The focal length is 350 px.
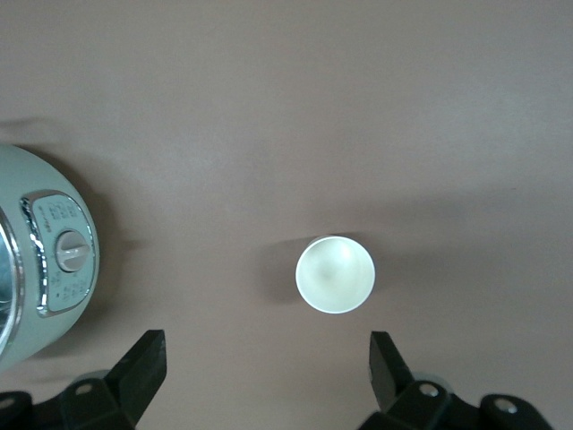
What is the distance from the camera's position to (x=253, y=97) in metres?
0.403

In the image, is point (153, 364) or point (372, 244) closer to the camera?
point (153, 364)

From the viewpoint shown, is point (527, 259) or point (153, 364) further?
point (527, 259)

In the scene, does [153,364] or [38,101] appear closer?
[153,364]

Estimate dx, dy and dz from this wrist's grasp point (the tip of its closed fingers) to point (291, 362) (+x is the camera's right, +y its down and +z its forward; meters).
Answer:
(0.013, 0.117, 0.268)

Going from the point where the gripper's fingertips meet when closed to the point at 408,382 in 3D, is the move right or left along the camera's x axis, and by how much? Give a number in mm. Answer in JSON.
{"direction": "right", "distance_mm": 50}

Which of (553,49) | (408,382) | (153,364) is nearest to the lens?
(408,382)

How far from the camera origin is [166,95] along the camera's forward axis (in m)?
0.403

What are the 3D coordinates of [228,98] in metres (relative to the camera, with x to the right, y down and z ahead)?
(-0.071, -0.141, 0.403)

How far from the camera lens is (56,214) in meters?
0.334

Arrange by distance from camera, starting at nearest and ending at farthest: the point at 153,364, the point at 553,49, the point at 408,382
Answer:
the point at 408,382
the point at 153,364
the point at 553,49

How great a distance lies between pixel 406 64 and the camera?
0.398m

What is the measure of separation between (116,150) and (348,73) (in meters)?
0.287

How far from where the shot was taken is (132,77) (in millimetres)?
402

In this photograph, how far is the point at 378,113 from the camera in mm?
403

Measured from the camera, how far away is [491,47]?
1.296 ft

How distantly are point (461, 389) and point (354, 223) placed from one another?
0.251 metres

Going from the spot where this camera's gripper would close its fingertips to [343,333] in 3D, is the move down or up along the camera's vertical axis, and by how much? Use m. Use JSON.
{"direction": "down", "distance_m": 0.080}

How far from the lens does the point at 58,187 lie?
362 millimetres

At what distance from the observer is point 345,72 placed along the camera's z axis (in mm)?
399

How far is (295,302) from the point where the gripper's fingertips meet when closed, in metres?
0.264

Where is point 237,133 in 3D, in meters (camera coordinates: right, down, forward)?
(-0.061, -0.100, 0.407)

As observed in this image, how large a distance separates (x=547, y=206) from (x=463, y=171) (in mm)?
111

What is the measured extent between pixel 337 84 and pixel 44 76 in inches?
13.51

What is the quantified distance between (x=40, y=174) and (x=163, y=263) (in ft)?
0.522

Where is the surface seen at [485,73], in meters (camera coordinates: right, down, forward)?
(0.227, -0.168, 0.398)

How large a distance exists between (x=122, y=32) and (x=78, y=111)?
0.344ft
